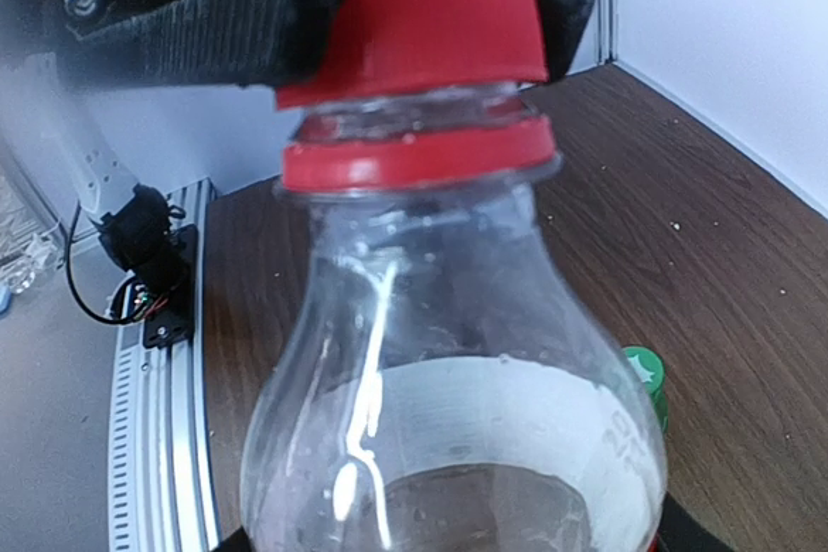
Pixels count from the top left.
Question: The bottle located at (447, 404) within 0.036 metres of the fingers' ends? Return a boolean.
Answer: false

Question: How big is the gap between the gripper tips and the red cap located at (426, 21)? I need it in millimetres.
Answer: 86

